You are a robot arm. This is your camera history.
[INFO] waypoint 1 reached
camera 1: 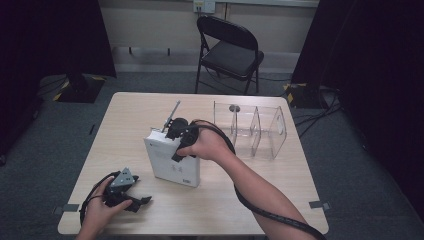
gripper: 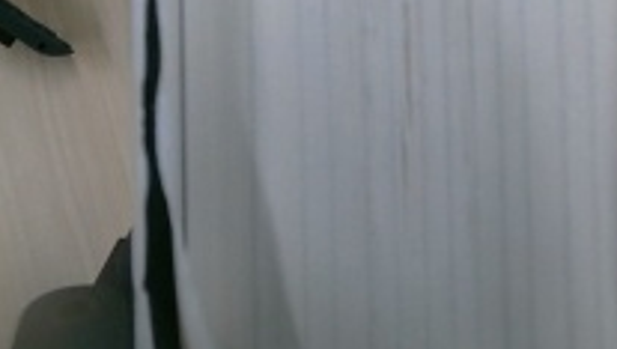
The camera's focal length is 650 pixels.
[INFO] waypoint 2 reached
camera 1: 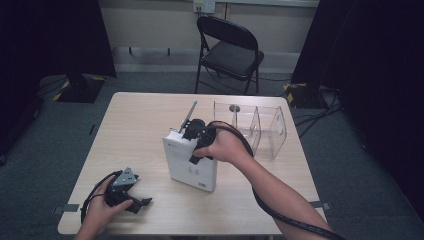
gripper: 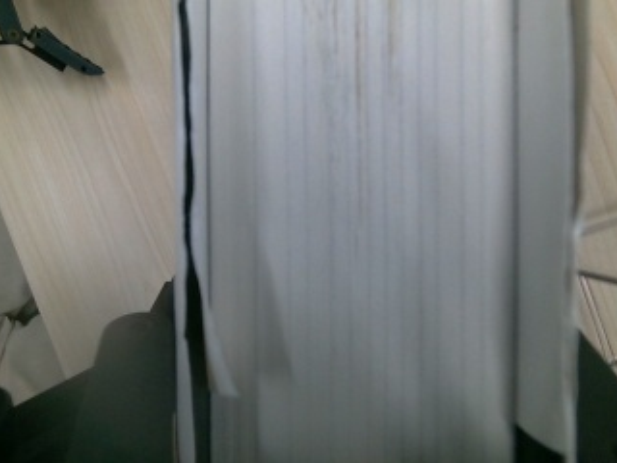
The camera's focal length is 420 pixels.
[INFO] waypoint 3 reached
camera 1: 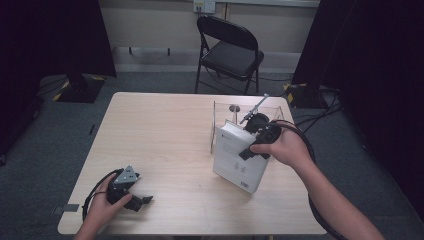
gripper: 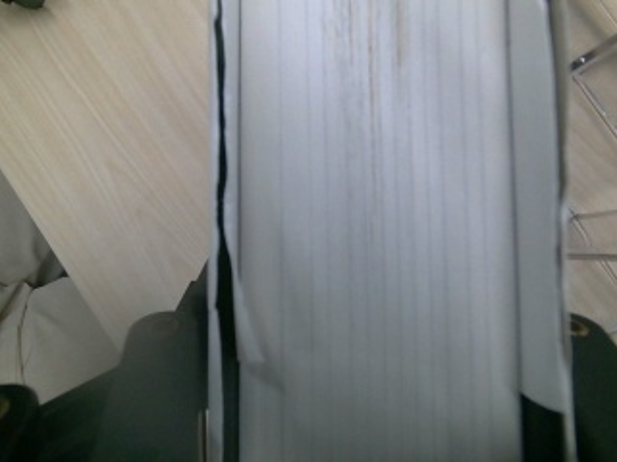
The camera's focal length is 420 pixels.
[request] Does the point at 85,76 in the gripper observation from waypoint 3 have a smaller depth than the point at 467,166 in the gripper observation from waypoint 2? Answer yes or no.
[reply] no
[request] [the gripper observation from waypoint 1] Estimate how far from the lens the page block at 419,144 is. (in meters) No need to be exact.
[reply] approx. 0.07m
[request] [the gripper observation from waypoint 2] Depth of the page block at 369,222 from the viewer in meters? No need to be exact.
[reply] approx. 0.07m
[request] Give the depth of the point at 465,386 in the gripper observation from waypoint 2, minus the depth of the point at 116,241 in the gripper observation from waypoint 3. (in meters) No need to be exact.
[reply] -0.23m
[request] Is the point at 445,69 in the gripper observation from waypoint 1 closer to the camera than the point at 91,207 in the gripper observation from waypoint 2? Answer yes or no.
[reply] yes
